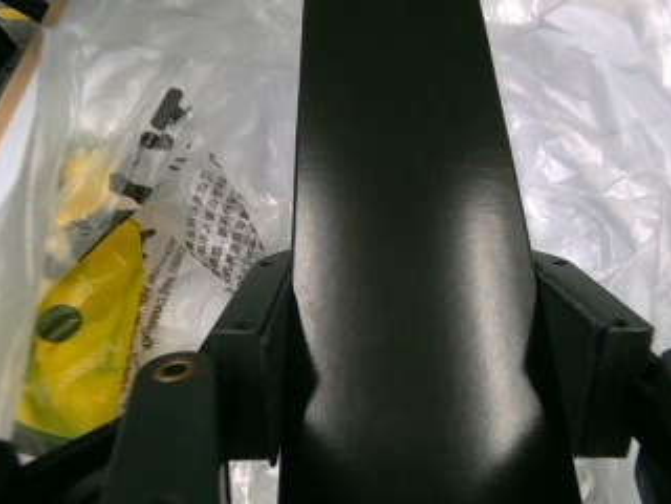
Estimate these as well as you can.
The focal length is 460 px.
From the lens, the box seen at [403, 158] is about 8.5 cm away.
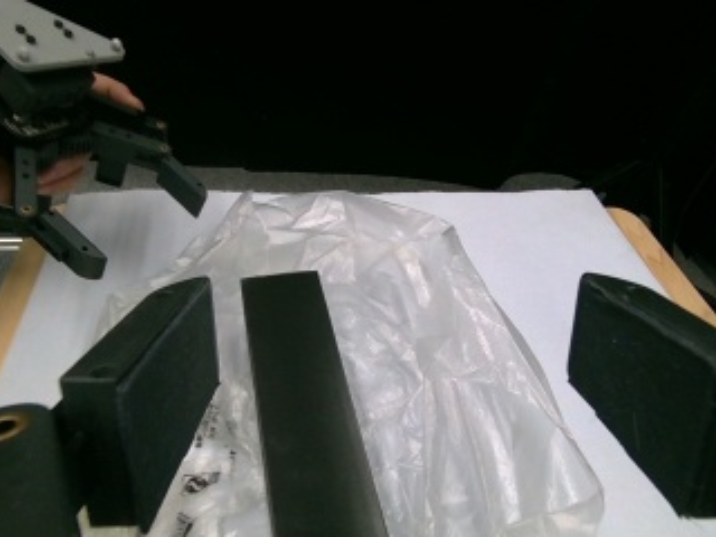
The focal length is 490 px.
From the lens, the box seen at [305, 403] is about 24.3 cm away.
